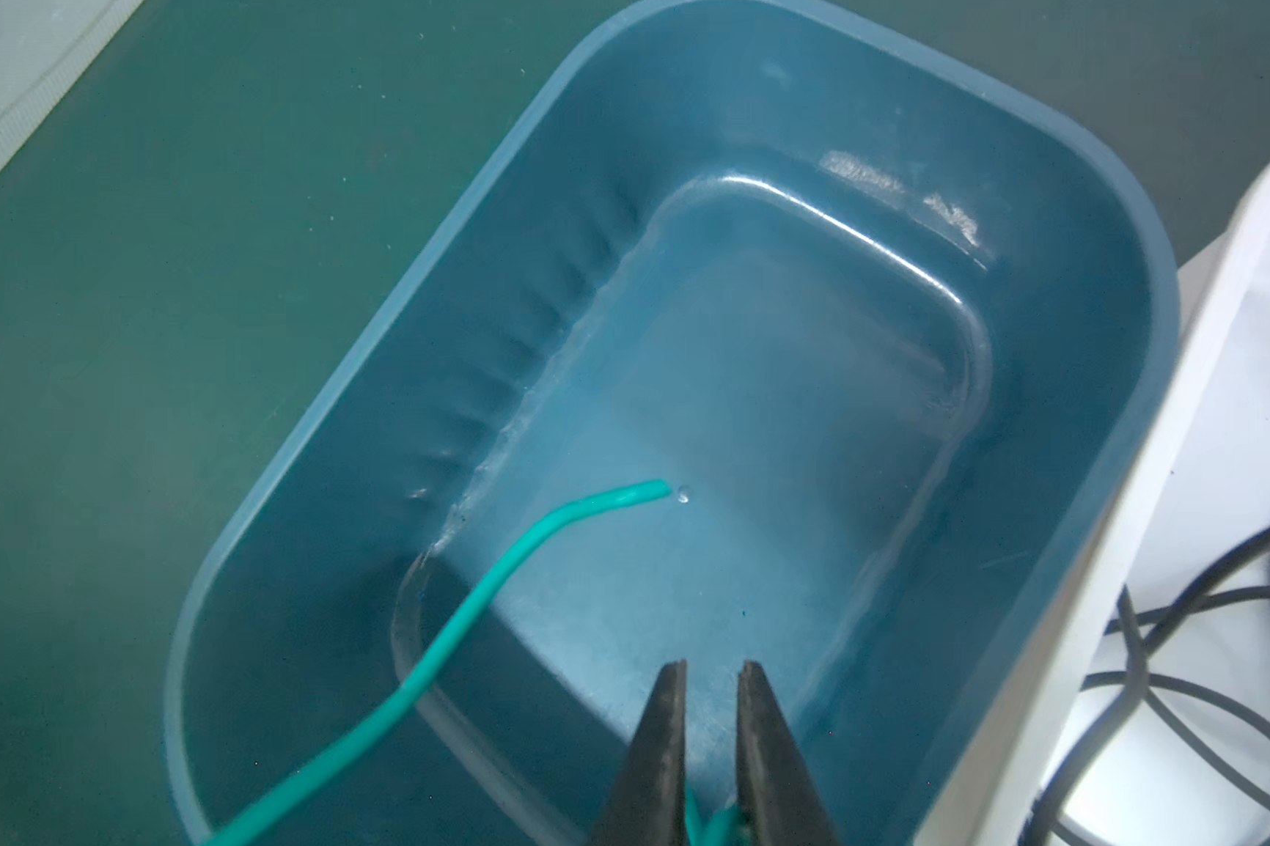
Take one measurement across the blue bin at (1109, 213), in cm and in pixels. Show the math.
Real size ≈ 16.3 cm
Edges: (366, 330), (1000, 687)
Apparent size = √((1000 - 366)² + (687 - 330)²) = 728 px
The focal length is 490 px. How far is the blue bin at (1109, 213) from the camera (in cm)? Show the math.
Depth = focal length · real size / apparent size = 490 · 16.3 / 728 = 11.0 cm
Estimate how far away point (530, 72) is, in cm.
21.8
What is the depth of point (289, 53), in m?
0.242
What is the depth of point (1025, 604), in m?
0.096
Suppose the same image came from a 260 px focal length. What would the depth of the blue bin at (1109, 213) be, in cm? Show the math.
Depth = focal length · real size / apparent size = 260 · 16.3 / 728 = 5.8 cm
